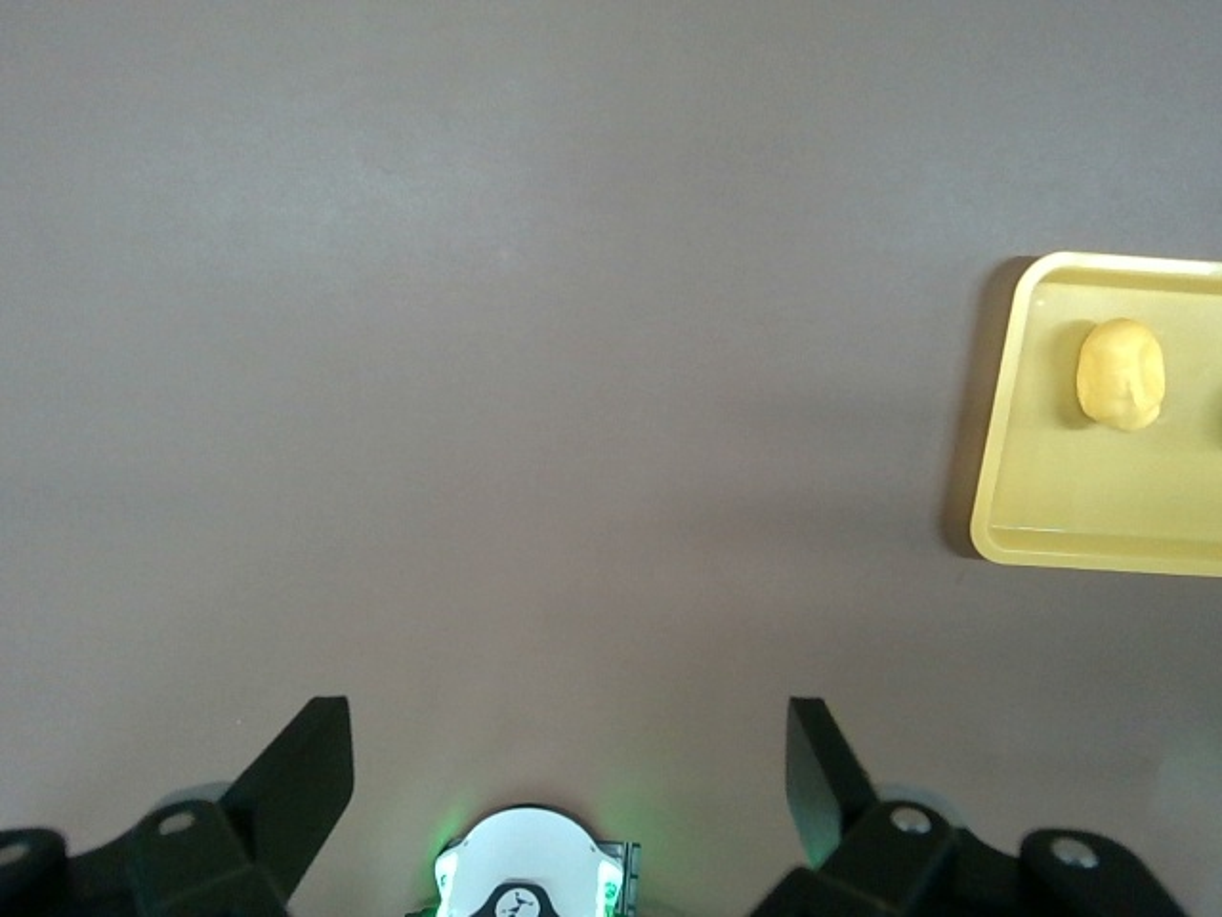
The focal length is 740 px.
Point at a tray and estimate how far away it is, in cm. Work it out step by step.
Location: (1075, 491)
Opposite edges: (1095, 569), (1113, 256)
Apparent size = sqrt((1113 - 1095)**2 + (569 - 256)**2) = 314 px
Physical size ~ 26.2 cm
Depth = focal length * physical size / apparent size = 740 * 26.2 / 314 = 61.7 cm
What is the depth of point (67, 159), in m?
0.588
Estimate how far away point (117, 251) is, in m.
0.605
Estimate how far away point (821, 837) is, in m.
0.122
